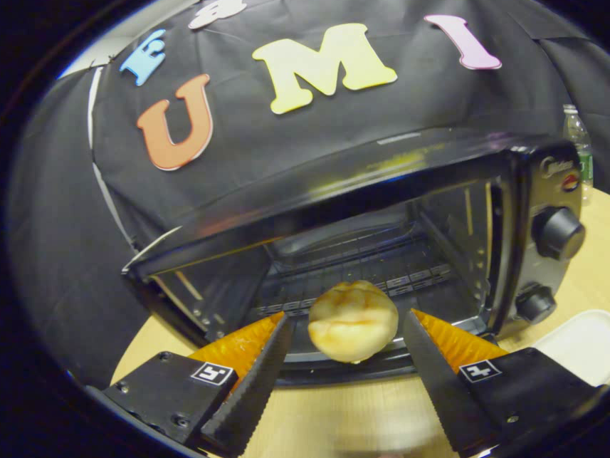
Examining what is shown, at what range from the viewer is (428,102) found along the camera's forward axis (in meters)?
0.449

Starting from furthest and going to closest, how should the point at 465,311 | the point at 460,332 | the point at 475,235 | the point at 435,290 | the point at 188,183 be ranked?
the point at 188,183 > the point at 435,290 > the point at 465,311 > the point at 475,235 > the point at 460,332

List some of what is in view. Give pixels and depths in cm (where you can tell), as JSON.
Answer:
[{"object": "white rectangular tray", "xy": [588, 344]}, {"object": "black electric oven", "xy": [385, 201], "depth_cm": 9.4}, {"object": "golden bread roll", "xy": [353, 320], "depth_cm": 16.5}]

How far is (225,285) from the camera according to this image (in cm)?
24.5

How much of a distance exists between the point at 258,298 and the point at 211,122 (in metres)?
0.561

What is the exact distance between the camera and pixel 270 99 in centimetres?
52.3

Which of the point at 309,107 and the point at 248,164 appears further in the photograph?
the point at 248,164

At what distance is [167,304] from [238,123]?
56.1 cm

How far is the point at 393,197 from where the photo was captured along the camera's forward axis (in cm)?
9.2

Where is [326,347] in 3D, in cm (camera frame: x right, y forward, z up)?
(1.4, 16.5, -11.1)

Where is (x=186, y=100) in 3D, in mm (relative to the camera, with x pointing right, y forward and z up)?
(-395, 527, 443)

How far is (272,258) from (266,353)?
0.294m

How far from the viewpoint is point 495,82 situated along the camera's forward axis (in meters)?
0.346

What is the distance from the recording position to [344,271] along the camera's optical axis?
31.5cm

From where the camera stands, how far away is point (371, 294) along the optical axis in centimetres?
18.3

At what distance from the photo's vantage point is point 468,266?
6.23 inches

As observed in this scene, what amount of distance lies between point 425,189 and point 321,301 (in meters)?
0.152

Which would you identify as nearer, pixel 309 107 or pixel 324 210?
pixel 324 210
